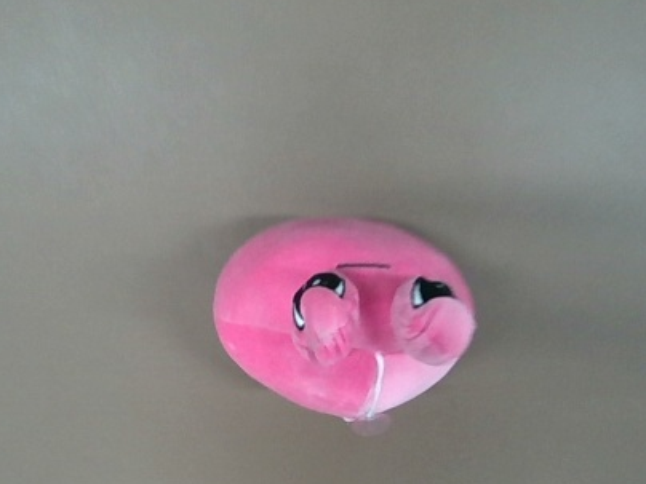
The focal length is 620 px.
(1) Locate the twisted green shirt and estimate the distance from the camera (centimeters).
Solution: I can't spot any twisted green shirt.
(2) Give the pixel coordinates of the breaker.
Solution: I can't find the breaker in this picture.
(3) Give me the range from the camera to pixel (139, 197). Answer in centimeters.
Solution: I'd say 51.1 centimeters.
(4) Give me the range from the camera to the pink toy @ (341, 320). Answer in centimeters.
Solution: It's about 34.7 centimeters away.
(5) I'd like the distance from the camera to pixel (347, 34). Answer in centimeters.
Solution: Approximately 50.7 centimeters.
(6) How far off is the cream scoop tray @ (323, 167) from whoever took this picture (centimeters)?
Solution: I can't find the cream scoop tray in this picture.
